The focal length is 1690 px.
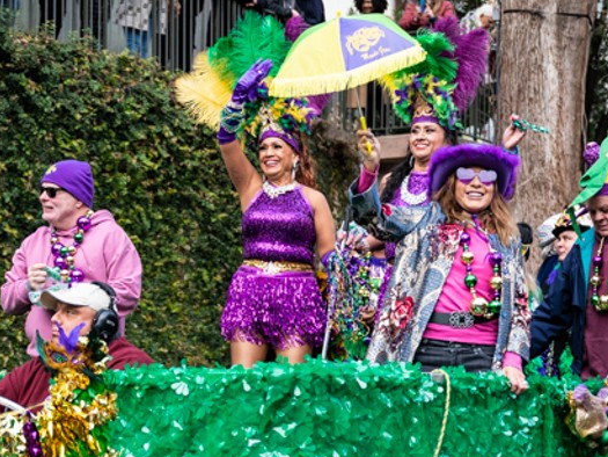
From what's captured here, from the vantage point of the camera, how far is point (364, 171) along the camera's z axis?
8.95 metres

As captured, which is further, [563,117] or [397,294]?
[563,117]

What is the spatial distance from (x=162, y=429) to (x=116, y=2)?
397 inches

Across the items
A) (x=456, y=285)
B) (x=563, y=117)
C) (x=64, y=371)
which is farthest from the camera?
(x=563, y=117)

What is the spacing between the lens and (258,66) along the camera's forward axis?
852 cm

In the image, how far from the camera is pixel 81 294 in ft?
19.2

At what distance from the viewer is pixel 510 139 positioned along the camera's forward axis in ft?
28.4

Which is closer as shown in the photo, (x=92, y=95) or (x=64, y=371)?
(x=64, y=371)

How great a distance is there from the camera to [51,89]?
13938mm

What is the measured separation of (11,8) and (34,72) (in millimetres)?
581

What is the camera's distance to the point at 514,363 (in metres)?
6.91

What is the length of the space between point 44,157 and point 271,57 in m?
5.12

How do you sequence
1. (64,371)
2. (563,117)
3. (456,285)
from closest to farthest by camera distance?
(64,371)
(456,285)
(563,117)

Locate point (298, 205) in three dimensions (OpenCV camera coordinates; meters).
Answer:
(-0.03, -0.11, 8.36)

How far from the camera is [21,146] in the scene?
44.6ft

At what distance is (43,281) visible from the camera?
6.45 meters

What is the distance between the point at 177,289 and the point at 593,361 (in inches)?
286

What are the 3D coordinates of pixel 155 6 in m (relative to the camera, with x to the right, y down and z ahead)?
(-1.35, -2.03, 15.69)

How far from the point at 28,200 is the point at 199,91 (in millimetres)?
4668

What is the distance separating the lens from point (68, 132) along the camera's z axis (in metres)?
14.1

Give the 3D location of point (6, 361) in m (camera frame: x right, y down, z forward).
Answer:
(-2.31, 1.04, 13.29)

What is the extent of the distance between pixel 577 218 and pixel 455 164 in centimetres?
147

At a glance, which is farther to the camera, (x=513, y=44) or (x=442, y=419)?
(x=513, y=44)
